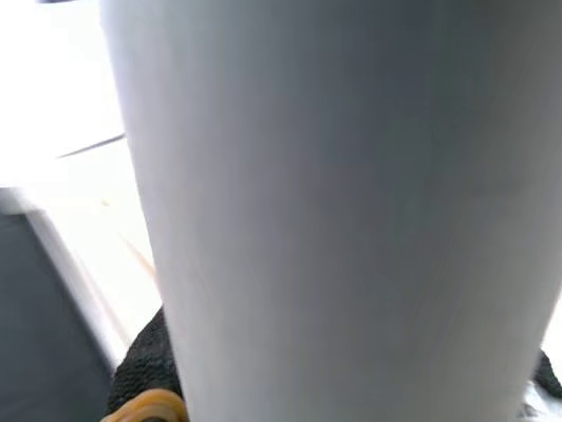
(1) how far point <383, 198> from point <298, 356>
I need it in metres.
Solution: 0.024 metres.
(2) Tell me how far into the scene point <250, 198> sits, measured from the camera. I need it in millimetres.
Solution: 48 millimetres.
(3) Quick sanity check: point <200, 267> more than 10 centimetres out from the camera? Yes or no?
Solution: No.
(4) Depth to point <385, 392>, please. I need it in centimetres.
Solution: 5.6 centimetres.
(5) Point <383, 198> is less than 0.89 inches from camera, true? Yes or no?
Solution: No.
